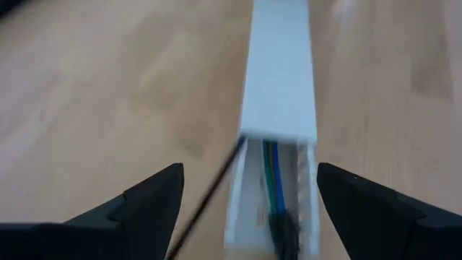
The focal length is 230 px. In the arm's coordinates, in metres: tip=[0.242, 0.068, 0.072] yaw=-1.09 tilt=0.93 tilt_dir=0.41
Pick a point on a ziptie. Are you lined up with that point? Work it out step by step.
Ziptie: at (206, 199)
Spot straight below the gripper: (238, 212)
Error right in the image ≈ -0.024 m
Error up in the image ≈ 0.009 m
Image right, in the arm's axes = (cos(yaw), sin(yaw)) = (cos(-1.09), sin(-1.09)) = (0.462, -0.887)
Image up, in the arm's axes = (-sin(yaw), cos(yaw)) = (0.887, 0.462)
Move = error right · image right + error up · image up = -0.024 · (0.462, -0.887) + 0.009 · (0.887, 0.462) = (-0.003, 0.025) m
Goal = tip + move = (0.242, 0.068) + (-0.003, 0.025) = (0.239, 0.093) m
Length of the move = √((-0.003)² + 0.025²) = 0.025 m
Lined up (within 0.02 m)? 0.025 ≥ 0.02, so no
